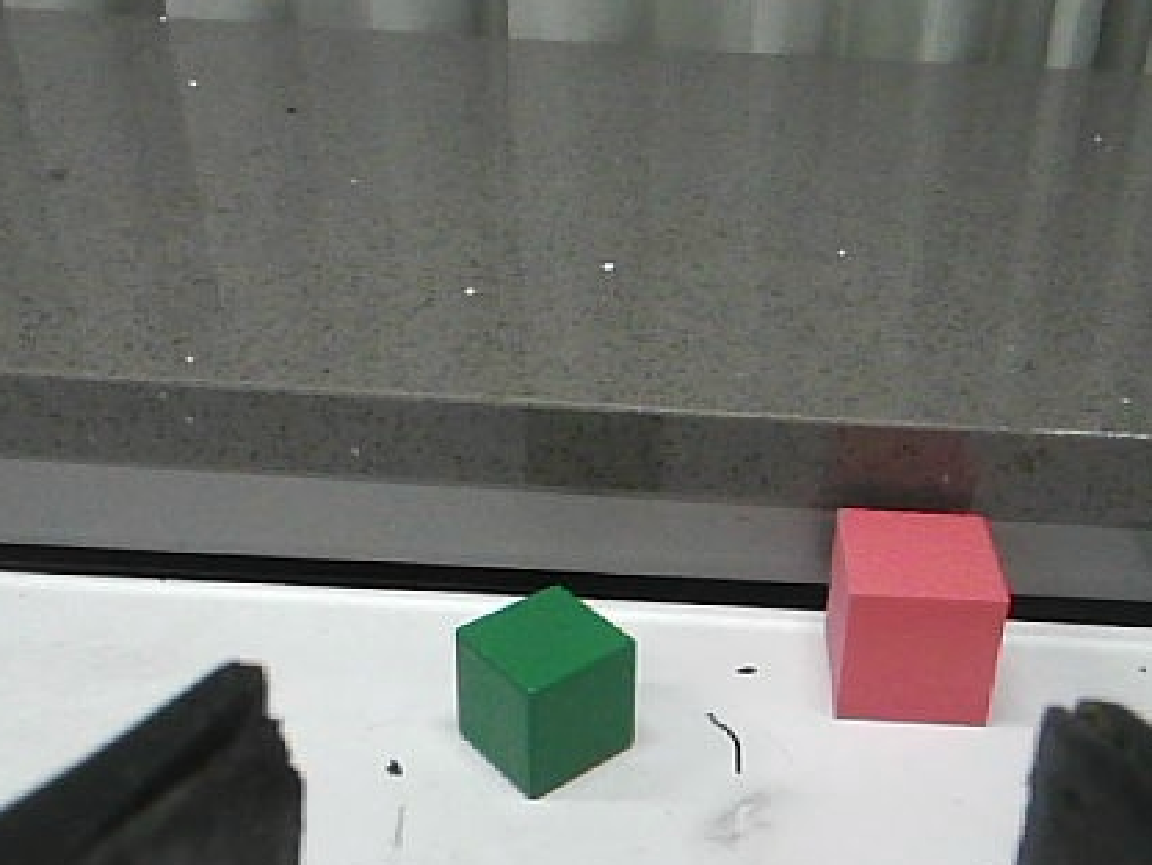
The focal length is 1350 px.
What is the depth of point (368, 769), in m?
0.49
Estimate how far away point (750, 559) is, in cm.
58.1
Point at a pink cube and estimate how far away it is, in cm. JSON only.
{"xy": [918, 584], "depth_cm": 50.4}
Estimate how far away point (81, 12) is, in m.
1.08
